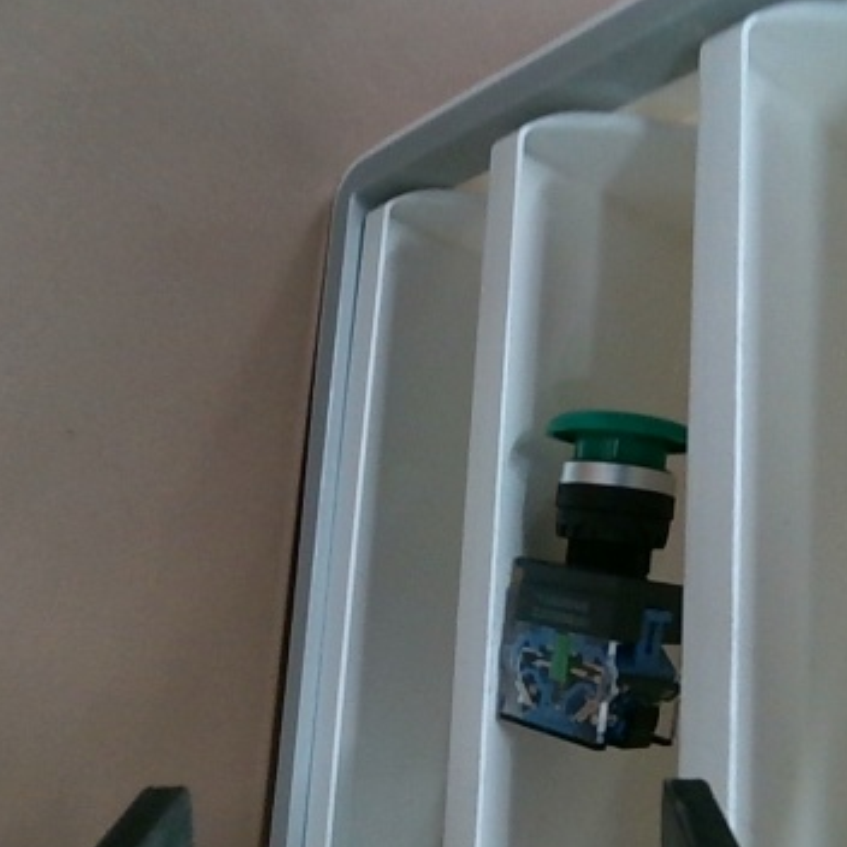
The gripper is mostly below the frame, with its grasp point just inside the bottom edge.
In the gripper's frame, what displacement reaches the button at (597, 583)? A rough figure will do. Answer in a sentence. Shift 0.03 m to the right, 0.03 m up and 0.04 m forward.
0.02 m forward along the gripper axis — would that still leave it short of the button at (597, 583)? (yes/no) yes
